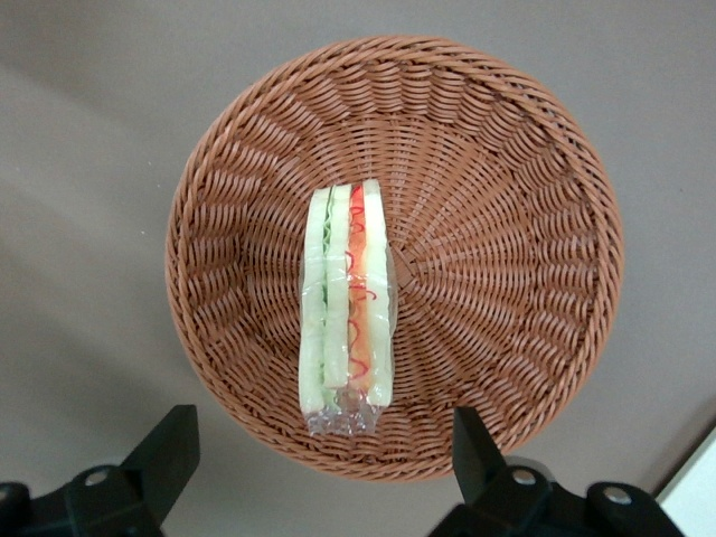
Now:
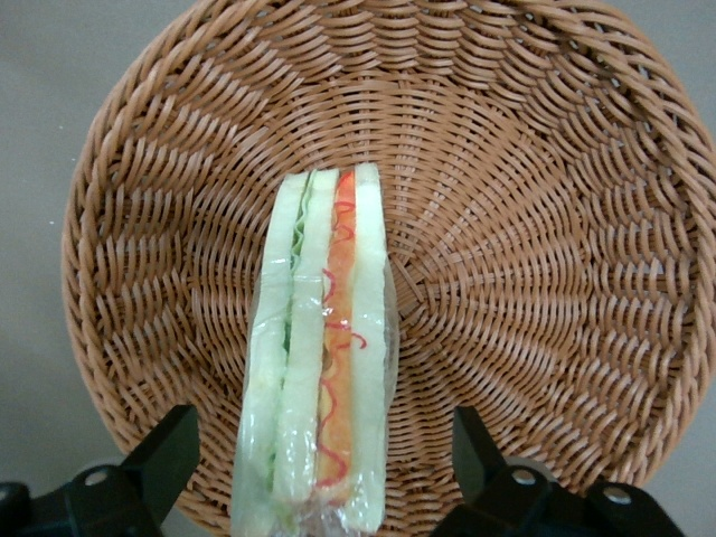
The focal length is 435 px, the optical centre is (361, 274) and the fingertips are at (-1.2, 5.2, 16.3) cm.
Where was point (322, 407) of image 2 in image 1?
[350, 336]
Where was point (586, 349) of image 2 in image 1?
[537, 305]
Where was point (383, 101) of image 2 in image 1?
[380, 134]
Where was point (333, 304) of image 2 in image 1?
[354, 273]
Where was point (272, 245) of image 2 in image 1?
[310, 238]
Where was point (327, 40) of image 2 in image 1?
[340, 97]
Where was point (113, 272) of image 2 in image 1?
[198, 263]
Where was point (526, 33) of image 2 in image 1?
[472, 89]
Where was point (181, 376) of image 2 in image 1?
[243, 338]
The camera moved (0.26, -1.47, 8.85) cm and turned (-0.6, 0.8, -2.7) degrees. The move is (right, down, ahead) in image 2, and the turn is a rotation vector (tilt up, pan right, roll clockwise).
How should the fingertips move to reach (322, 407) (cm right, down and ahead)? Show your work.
Same point in image 1: (350, 336)
Lens distortion: small
Corrected for the turn = (350, 336) rotated by (0.6, -0.8, 2.7) degrees = (341, 331)
Parallax in y = 331 − 407 = -76 px
Pixels from centre = 331 − 274 = 57 px
Depth = (focal length × move down − pixels from centre × move ahead) / parallax = (435 × (-1.47) − 57 × 8.85) / (-76) = (-639.45 − 504.45) / (-76) = -1143.9 / (-76) = 15.1 cm
Right of the camera = (x − centre x) × depth / focal length = (322 − 361) × 15.1 / 435 = -1.4 cm
Down from the camera = (y − centre y) × depth / focal length = (407 − 274) × 15.1 / 435 = 4.6 cm
From the fingertips = (right, down, depth) − fingertips = (-1.4, 4.6, 15.1) − (-1.2, 5.2, 16.3) = (-0.2, -0.6, -1.2) cm
Is that point where the fingertips would close? yes
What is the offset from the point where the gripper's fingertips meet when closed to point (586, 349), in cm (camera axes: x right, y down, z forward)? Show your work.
Same point in image 1: (537, 305)
Lens distortion: small
Corrected for the turn = (537, 305) rotated by (0.6, -0.8, 2.7) degrees = (528, 308)
Parallax in x = 528 − 586 = -58 px
Pixels from centre = 528 − 361 = 167 px
Depth = (focal length × move right − pixels from centre × move ahead) / parallax = (435 × 0.26 − 167 × 8.85) / (-58) = (113.1 − 1477.95) / (-58) = -1364.85 / (-58) = 23.5 cm
Right of the camera = (x − centre x) × depth / focal length = (586 − 361) × 23.5 / 435 = 12.2 cm
Down from the camera = (y − centre y) × depth / focal length = (349 − 274) × 23.5 / 435 = 4.1 cm
From the fingertips = (right, down, depth) − fingertips = (12.2, 4.1, 23.5) − (-1.2, 5.2, 16.3) = (13.4, -1.1, 7.2) cm
Is that point where the fingertips would close? no
